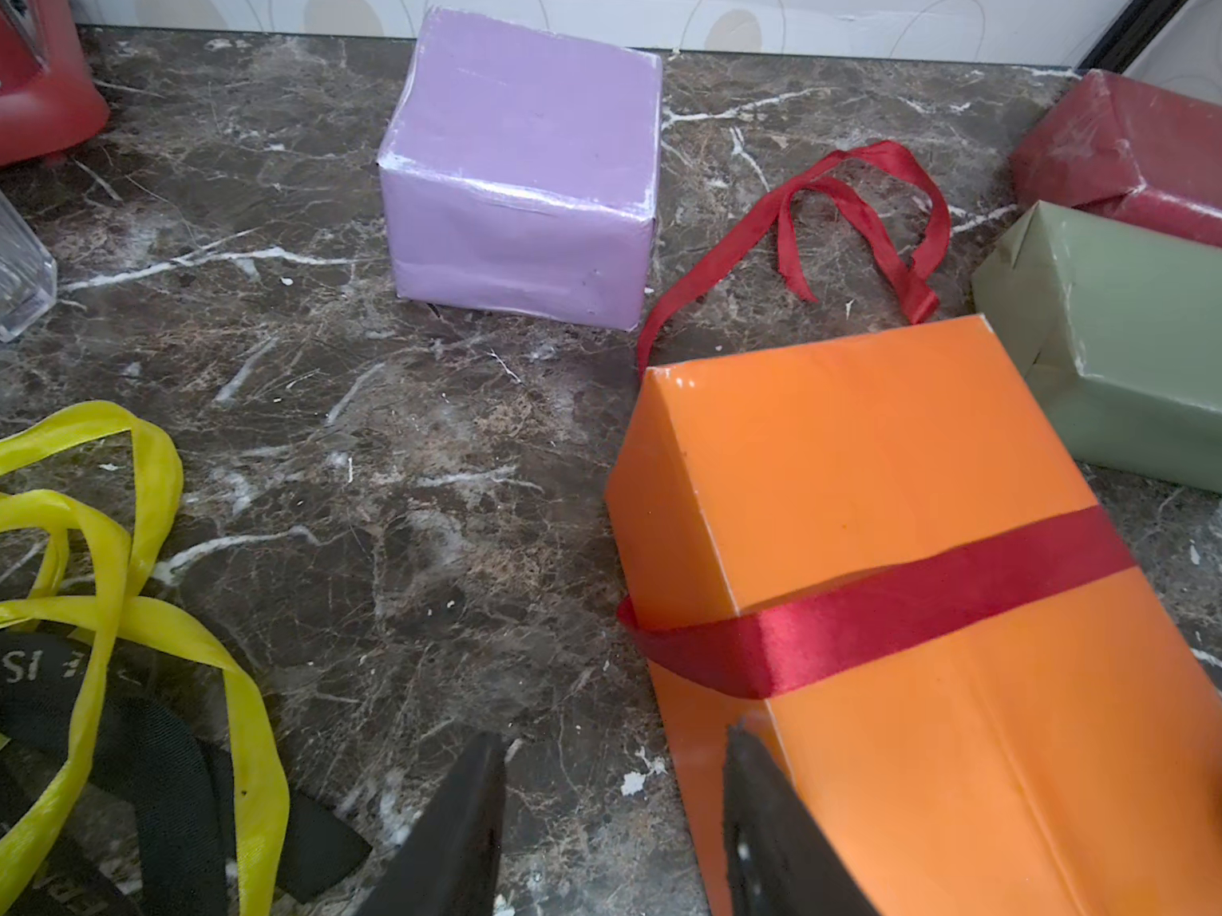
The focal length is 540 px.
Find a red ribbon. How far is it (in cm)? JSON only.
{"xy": [754, 655], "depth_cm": 13.9}
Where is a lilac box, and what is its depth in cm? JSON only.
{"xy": [520, 144], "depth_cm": 25.9}
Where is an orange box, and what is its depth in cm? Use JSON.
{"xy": [1036, 785], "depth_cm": 13.5}
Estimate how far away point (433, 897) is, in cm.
6.2
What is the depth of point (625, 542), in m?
0.24
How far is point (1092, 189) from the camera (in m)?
0.35
